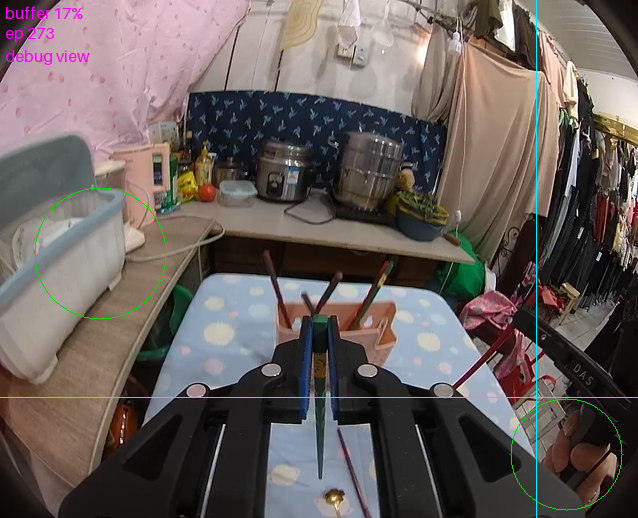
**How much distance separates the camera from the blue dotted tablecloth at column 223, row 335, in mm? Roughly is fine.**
435 mm

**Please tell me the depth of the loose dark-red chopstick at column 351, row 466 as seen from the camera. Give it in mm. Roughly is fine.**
251 mm

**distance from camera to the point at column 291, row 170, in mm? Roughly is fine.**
969 mm

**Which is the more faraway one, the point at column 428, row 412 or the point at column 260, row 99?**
the point at column 260, row 99

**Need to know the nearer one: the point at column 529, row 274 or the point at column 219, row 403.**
the point at column 219, row 403

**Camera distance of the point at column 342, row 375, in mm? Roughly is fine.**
79 mm

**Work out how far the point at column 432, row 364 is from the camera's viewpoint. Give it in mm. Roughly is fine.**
440 mm

